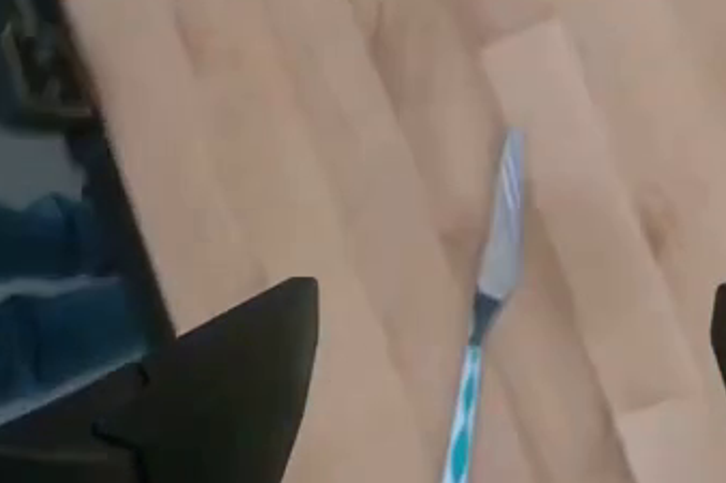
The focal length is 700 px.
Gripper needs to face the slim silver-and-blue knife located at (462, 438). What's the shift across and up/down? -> 11 mm to the left and 174 mm down
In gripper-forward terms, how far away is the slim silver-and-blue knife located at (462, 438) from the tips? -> 173 mm
